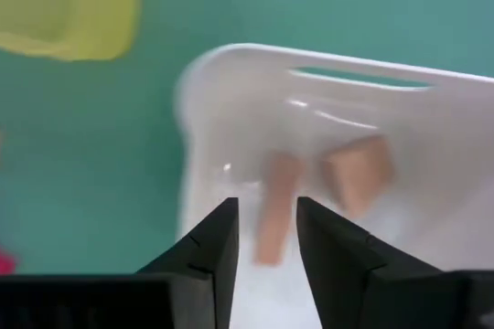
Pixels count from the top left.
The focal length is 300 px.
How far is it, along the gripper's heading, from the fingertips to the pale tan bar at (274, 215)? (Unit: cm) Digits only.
5.2
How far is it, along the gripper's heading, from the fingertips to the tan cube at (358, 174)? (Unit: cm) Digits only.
4.9
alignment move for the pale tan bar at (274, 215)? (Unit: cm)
0.6 to the right, then 3.1 down
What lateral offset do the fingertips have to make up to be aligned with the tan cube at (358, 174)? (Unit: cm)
4.8 to the right
